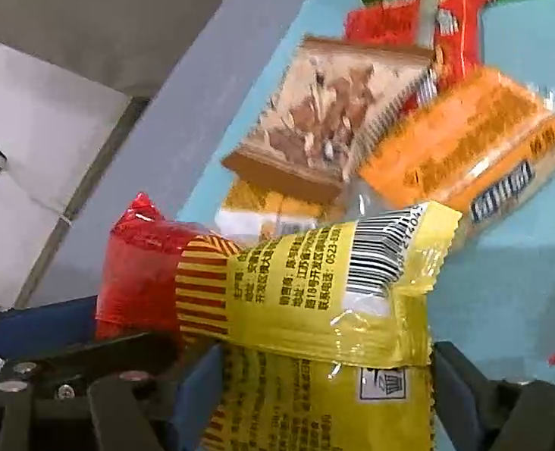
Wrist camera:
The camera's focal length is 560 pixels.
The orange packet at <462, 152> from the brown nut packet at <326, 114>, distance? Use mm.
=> 74 mm
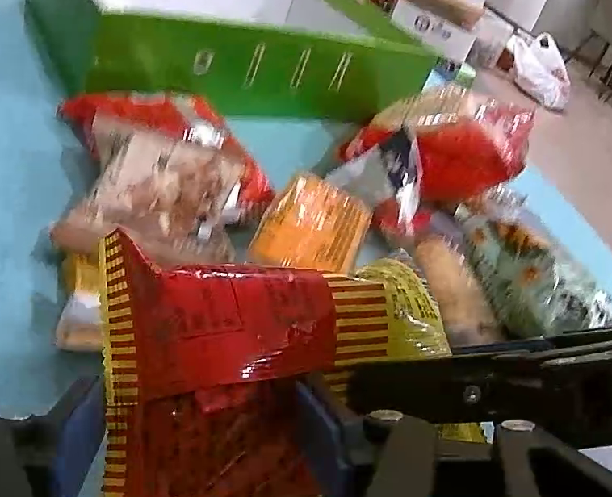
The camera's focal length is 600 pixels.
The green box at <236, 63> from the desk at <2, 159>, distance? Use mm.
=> 158 mm
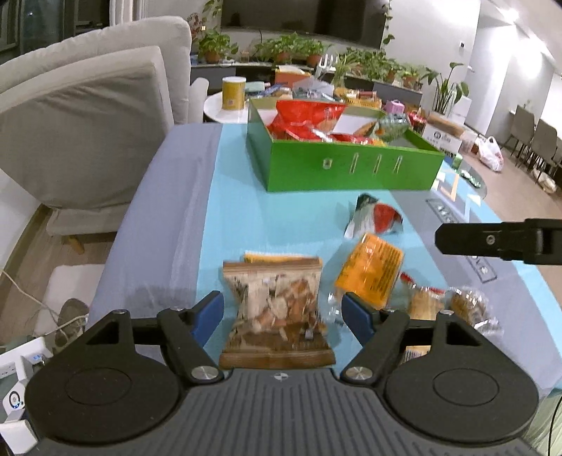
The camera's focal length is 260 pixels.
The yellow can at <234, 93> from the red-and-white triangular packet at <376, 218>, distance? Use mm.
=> 772 mm
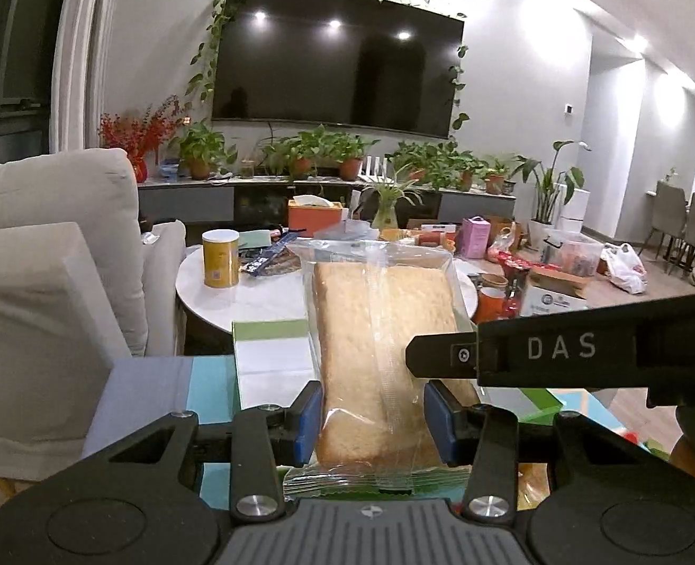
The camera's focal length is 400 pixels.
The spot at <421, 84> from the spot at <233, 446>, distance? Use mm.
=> 2744 mm
